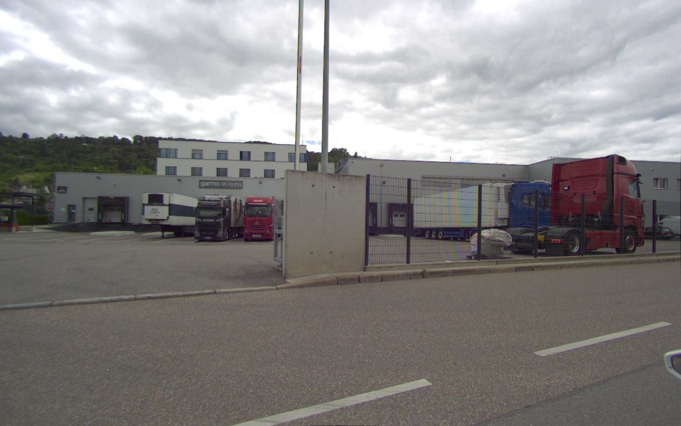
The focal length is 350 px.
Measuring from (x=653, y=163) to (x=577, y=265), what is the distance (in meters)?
49.7

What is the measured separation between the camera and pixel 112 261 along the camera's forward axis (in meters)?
8.79

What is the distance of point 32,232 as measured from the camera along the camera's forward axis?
3243 centimetres

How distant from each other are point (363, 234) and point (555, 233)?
8159mm

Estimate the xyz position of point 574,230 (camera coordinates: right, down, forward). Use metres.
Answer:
(8.28, 0.51, 12.50)

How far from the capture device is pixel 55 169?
44.0 metres

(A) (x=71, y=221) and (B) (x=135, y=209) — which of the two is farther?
(B) (x=135, y=209)

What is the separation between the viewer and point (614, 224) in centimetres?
1386

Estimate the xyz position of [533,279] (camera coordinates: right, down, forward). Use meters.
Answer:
(4.45, 1.44, 8.14)

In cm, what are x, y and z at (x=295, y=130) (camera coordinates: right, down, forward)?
(-107, -185, 794)

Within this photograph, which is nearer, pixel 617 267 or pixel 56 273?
pixel 56 273

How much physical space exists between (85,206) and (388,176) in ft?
130

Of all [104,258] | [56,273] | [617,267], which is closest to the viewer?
[56,273]

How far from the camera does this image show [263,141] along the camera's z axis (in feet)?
251

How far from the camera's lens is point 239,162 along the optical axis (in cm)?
7571

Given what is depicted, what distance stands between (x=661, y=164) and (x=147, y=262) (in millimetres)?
60764

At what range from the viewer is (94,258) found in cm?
918

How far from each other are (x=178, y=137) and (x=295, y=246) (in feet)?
253

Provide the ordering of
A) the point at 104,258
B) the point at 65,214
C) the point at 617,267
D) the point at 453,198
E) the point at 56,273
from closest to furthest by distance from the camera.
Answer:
the point at 56,273 → the point at 104,258 → the point at 617,267 → the point at 453,198 → the point at 65,214

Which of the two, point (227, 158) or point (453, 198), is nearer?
point (453, 198)

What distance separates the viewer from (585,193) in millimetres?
14857

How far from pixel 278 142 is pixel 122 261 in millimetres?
70341

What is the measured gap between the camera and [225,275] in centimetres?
730
